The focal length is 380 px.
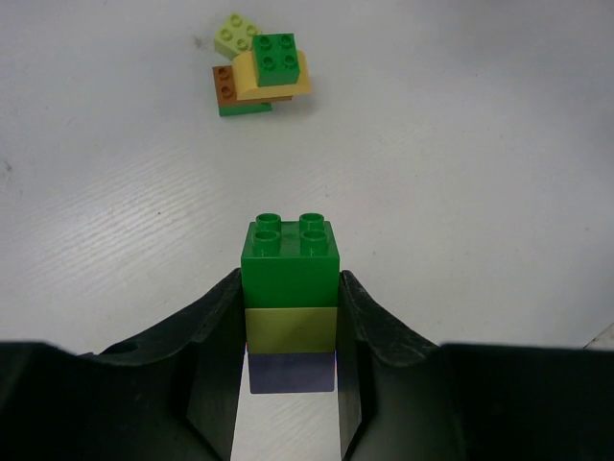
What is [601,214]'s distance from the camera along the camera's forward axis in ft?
1.26

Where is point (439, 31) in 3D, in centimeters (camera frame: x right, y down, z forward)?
(13.9, -20.8, 37.6)

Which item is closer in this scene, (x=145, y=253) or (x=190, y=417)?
(x=190, y=417)

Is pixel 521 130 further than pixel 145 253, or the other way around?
pixel 521 130

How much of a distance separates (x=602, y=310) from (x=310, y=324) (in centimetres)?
39.1

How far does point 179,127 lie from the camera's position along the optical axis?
0.32 metres

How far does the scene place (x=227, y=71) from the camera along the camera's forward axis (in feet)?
0.99

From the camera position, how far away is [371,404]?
2.55 inches

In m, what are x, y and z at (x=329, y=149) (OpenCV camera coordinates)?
(0.024, -0.080, 0.343)

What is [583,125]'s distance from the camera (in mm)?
394

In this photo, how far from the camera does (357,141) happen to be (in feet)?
1.14

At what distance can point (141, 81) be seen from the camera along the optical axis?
32.1 cm

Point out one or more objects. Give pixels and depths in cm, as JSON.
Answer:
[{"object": "worktop", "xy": [480, 143], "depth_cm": 37.0}]

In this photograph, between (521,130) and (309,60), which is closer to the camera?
(309,60)

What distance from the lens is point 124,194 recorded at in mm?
309

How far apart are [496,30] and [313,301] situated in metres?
0.41

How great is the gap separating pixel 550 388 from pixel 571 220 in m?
0.43

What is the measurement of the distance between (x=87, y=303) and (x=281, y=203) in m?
0.18
